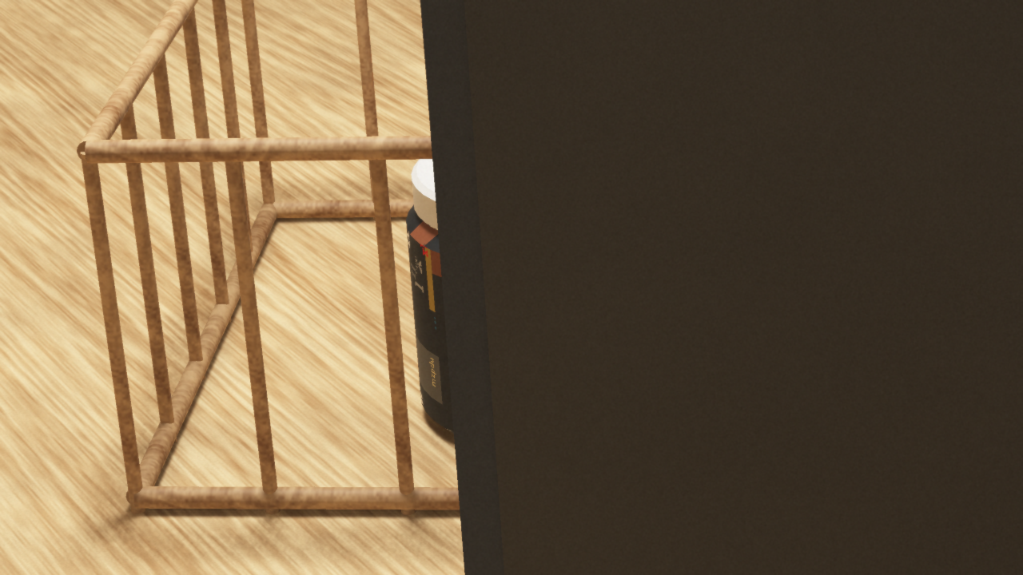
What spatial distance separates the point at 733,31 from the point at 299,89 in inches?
31.89

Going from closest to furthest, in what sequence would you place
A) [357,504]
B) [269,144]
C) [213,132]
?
1. [269,144]
2. [357,504]
3. [213,132]

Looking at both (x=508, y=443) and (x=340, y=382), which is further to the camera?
(x=340, y=382)

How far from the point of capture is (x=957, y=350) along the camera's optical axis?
0.507m

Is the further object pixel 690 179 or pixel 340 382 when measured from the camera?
pixel 340 382

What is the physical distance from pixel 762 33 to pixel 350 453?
1.589 feet

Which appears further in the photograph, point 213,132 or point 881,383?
point 213,132

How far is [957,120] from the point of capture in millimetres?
486

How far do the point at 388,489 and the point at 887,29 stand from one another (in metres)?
0.453

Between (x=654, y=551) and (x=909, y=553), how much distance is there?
5.3 cm

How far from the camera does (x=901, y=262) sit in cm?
50.1

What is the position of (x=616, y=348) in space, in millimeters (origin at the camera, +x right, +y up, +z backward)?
(21, -12, -524)

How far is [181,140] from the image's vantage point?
0.853 metres

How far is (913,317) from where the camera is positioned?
0.506 metres

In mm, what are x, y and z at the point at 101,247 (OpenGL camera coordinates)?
(-138, 13, -872)

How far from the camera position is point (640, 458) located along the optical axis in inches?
21.04

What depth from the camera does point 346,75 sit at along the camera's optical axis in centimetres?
129.8

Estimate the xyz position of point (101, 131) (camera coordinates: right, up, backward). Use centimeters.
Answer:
(-13.8, 5.2, -86.6)

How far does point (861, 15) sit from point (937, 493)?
0.338 feet

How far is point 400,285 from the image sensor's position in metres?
1.073

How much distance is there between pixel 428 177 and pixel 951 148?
1.477 ft

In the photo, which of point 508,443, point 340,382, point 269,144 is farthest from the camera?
point 340,382

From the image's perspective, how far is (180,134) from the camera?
123.9cm
